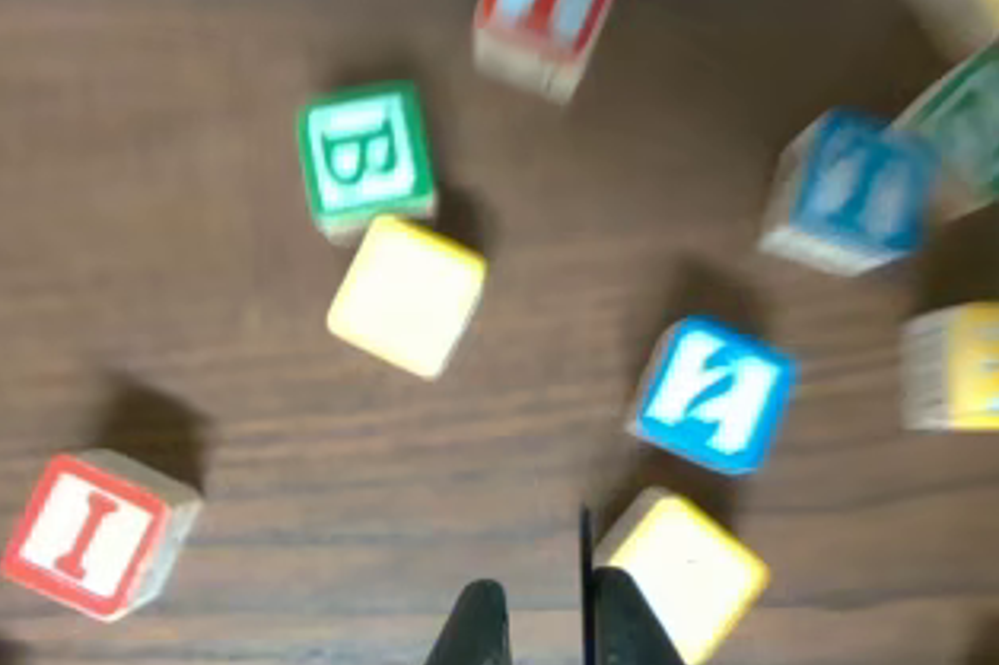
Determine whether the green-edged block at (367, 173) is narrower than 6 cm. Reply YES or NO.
YES
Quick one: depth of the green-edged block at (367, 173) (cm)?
approximately 25.5 cm
